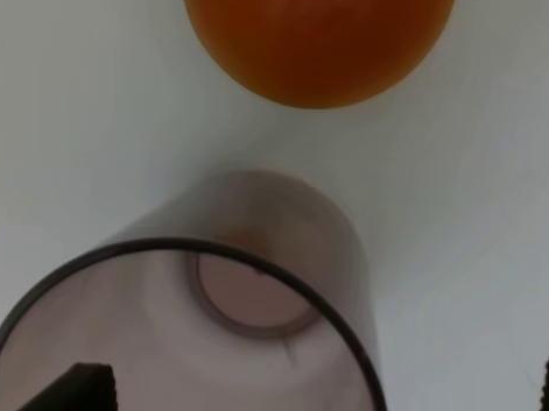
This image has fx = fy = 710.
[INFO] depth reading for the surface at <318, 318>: 24 centimetres
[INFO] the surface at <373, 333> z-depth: 24 centimetres
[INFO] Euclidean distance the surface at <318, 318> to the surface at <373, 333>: 2 centimetres
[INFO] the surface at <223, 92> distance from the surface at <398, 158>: 6 centimetres
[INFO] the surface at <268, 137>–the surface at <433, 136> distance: 5 centimetres
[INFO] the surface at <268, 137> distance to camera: 23 centimetres
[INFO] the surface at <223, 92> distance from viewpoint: 23 centimetres
